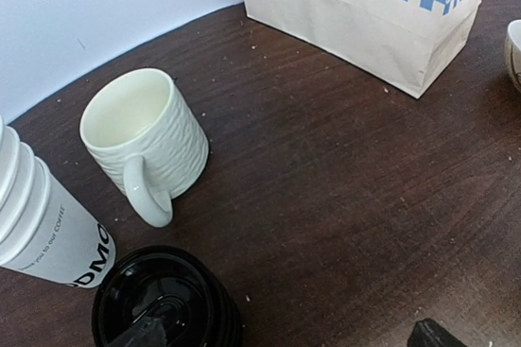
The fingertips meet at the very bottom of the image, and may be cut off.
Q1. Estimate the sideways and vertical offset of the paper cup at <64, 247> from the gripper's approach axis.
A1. left by 16.0 cm / down by 3.7 cm

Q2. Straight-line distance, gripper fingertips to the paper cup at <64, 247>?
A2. 18.5 cm

